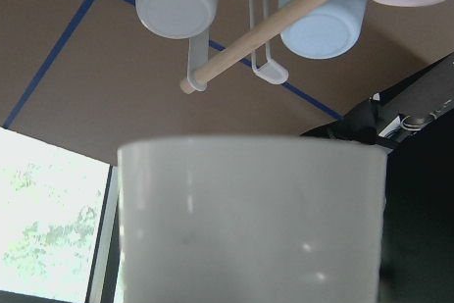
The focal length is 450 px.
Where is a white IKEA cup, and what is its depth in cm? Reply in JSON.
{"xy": [251, 233], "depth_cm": 9.2}
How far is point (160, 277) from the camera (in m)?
0.100
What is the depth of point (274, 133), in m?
0.749
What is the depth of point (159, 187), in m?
0.099
